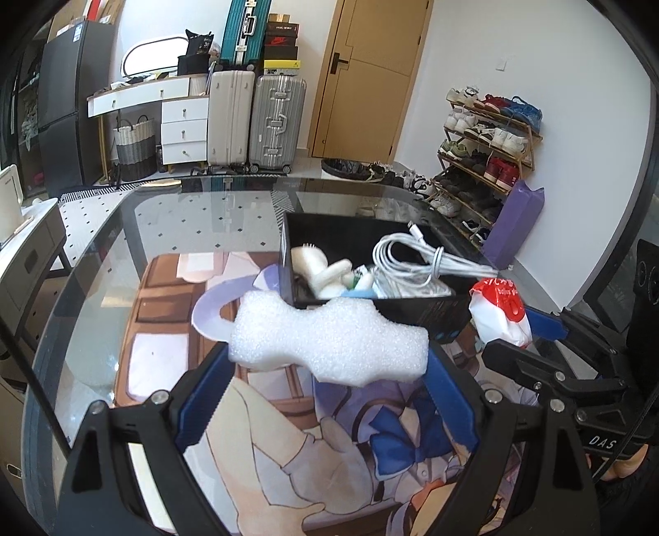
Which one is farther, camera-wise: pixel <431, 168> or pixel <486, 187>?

pixel <431, 168>

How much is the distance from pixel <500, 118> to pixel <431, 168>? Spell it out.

eighty-seven centimetres

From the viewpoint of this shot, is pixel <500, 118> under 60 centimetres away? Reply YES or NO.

NO

